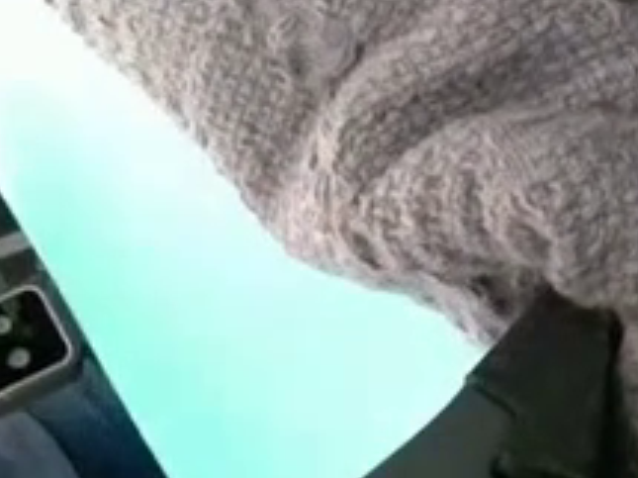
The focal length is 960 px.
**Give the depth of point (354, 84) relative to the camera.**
Roughly 10.3 cm.

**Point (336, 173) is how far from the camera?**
Roughly 10.4 cm.

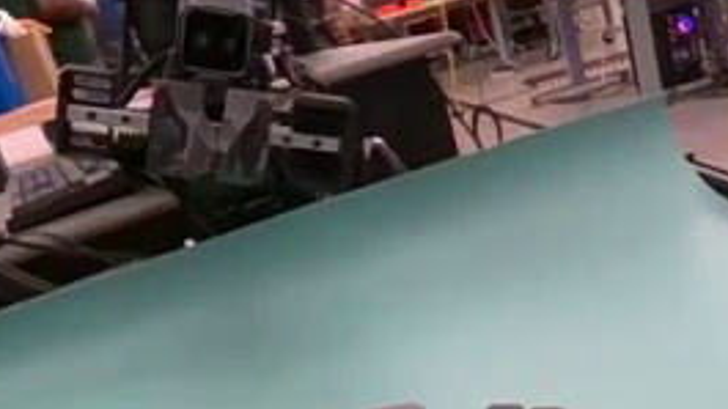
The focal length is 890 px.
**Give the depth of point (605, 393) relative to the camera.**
Roughly 44.0 cm.

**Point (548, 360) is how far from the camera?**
Roughly 49.4 cm.

